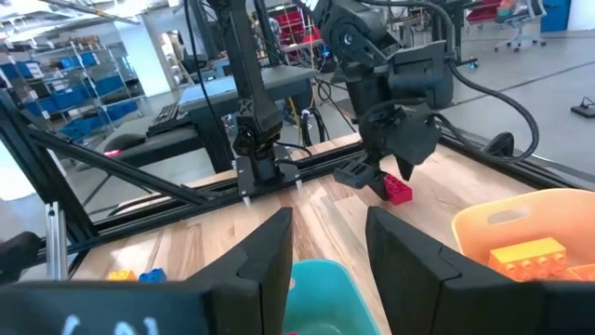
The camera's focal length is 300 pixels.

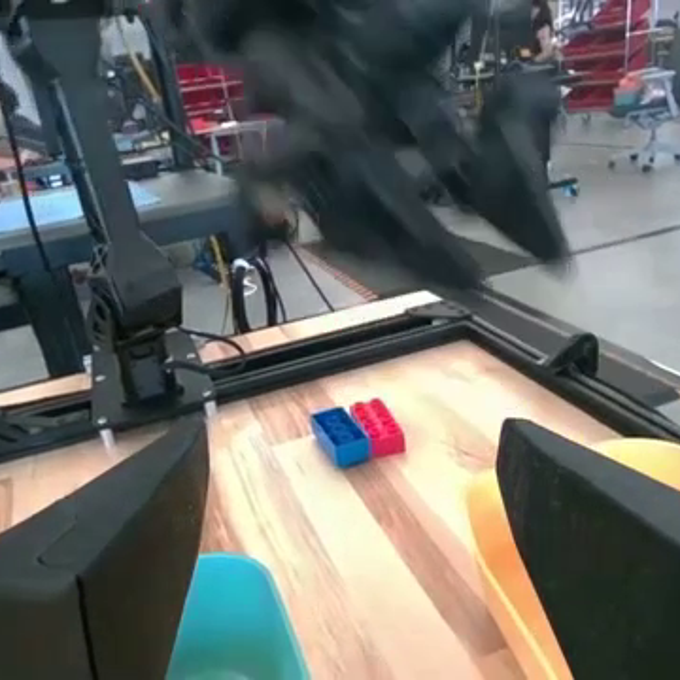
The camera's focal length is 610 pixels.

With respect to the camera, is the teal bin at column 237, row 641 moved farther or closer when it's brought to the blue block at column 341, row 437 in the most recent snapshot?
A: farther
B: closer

A

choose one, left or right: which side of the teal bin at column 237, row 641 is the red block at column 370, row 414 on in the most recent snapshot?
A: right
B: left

A

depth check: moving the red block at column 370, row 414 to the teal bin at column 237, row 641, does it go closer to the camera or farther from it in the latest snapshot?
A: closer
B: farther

A

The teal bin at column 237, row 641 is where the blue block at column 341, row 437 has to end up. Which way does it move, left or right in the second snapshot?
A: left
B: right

A

